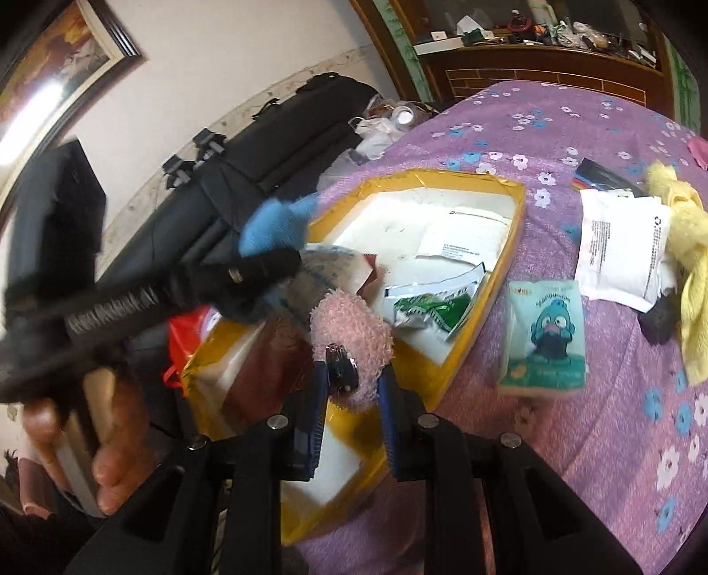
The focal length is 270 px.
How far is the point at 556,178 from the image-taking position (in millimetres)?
211

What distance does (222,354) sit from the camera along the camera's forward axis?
23.4 cm

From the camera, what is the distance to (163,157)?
0.89m

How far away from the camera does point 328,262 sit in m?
0.20

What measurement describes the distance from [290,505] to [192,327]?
764mm

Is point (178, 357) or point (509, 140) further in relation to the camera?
point (178, 357)

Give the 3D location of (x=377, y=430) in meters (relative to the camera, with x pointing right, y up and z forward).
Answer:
(0.012, -0.070, 0.128)

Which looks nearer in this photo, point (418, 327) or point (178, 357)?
point (418, 327)

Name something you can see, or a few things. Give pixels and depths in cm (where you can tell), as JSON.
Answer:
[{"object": "fluffy pink pom-pom", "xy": [354, 327], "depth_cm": 11.4}, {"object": "teal tissue pack", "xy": [547, 336], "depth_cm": 12.6}, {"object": "white packet", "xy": [620, 248]}, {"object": "blue towel", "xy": [275, 226], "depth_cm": 14.4}, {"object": "green-and-white sachet", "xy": [429, 305], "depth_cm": 16.5}]

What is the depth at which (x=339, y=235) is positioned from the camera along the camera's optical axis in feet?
0.97

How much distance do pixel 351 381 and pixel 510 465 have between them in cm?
7.0

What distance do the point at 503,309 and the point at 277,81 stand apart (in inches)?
59.31

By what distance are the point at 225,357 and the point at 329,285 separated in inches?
5.24

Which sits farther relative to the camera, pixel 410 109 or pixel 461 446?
pixel 410 109

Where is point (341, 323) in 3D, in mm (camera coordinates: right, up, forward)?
(-5, -12, 117)

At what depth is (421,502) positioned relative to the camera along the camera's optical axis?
0.12m

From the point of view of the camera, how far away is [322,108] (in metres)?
1.03

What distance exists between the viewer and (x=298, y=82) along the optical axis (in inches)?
43.27
